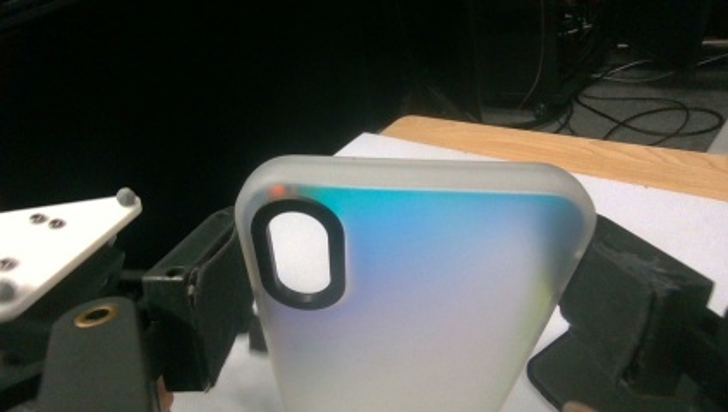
Operator: How far back from the lens is the frosted translucent phone case at pixel (430, 284)? Use centimetres. A rough figure will do.
Robot: 8 cm
Operator: Which one is more distant from the lens: the surface at (584, 105) or the surface at (605, 172)?
Robot: the surface at (584, 105)
Operator: distance from the frosted translucent phone case at pixel (430, 284) to the surface at (625, 59)? Use centimetres. A rough figure will do.
Robot: 218 cm
